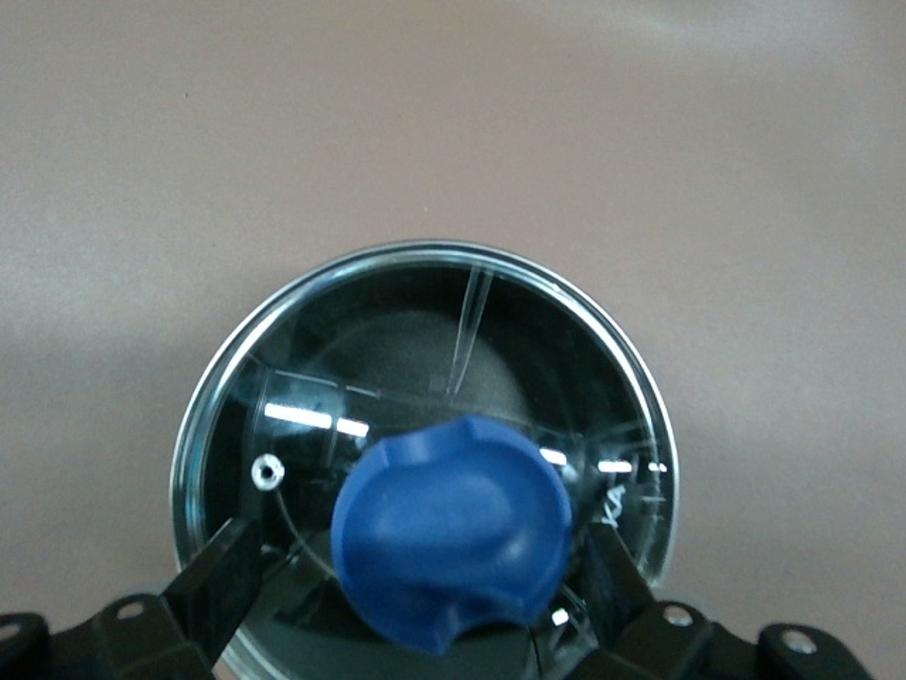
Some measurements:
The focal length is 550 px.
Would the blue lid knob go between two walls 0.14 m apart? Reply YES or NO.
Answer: YES.
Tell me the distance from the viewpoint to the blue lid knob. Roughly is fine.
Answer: 0.14 m.
